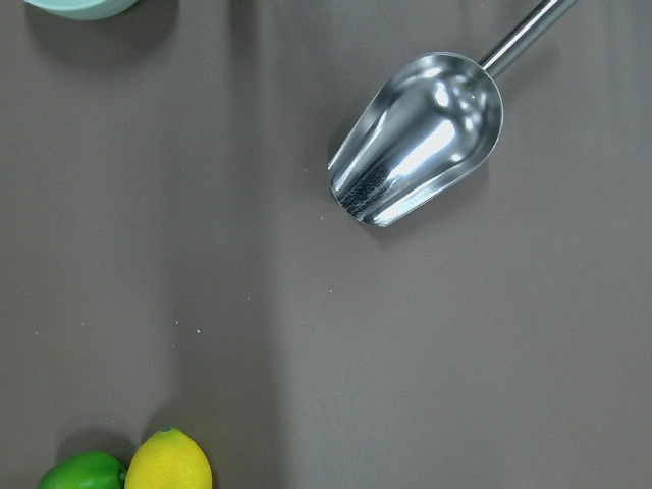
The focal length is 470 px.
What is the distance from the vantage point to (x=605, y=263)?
0.391 metres

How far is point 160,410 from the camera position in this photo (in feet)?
1.316

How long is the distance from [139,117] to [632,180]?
419mm

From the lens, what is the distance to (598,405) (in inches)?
15.41

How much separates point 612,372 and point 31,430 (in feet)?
1.627

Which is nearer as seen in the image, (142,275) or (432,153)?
(432,153)

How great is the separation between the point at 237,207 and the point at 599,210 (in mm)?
303

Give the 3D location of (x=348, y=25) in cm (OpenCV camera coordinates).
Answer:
(1.8, -18.4, 39.9)

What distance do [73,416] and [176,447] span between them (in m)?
0.110

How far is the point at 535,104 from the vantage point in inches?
15.48

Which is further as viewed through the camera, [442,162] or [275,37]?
[275,37]

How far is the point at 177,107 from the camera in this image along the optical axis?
0.402 meters

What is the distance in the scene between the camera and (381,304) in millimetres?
396

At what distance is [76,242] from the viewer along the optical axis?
40.4cm

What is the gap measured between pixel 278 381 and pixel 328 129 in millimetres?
217

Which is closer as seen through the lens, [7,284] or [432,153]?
[432,153]

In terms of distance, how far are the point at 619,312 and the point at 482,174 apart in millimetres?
162

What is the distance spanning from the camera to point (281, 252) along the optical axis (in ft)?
1.309

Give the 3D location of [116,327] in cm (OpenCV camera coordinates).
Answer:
(-18.0, 7.2, 40.2)

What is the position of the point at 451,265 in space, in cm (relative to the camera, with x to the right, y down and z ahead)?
(10.4, 1.9, 39.5)

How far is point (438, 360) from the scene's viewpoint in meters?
0.395
